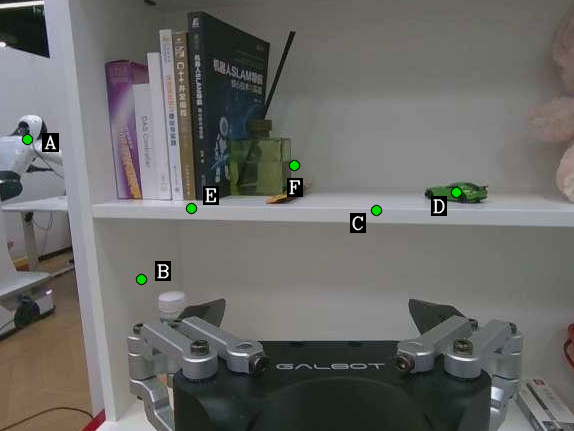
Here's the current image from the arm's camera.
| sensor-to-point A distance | 2727 mm |
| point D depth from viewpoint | 499 mm |
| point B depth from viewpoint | 681 mm |
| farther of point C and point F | point F |
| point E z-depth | 526 mm |
